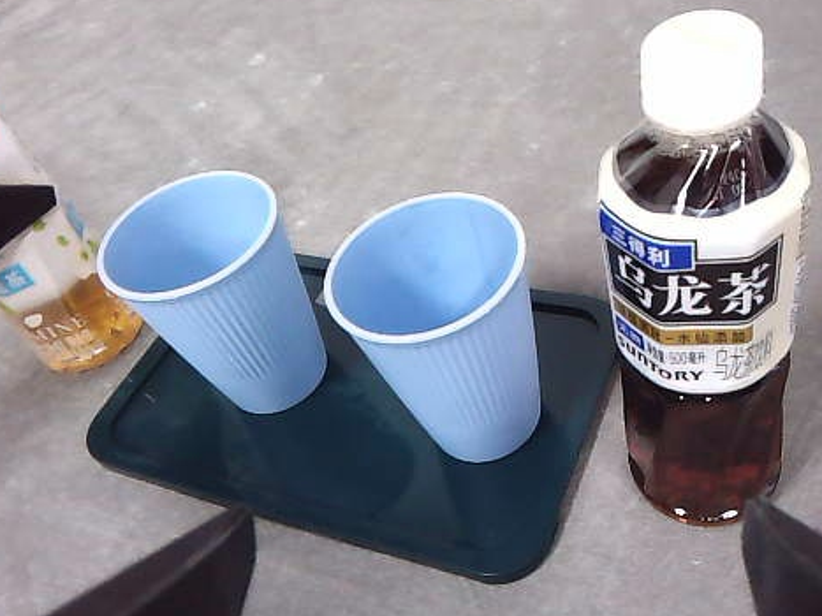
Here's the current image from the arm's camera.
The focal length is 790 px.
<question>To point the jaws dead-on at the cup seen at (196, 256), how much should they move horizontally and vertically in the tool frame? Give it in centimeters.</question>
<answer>left: 15.3 cm, down: 3.5 cm</answer>
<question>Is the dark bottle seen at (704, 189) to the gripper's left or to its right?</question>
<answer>right</answer>
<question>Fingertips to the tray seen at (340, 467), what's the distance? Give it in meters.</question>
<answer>around 0.282 m</answer>
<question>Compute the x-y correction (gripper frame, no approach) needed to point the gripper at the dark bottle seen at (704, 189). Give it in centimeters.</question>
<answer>right: 5.5 cm, up: 3.2 cm</answer>
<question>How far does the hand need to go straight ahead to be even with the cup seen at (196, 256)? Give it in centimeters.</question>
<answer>around 28.6 cm</answer>
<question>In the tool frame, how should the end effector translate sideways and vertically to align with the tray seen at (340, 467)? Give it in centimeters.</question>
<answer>left: 7.8 cm, down: 13.0 cm</answer>
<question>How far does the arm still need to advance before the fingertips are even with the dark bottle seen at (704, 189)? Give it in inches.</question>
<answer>around 4.3 in</answer>
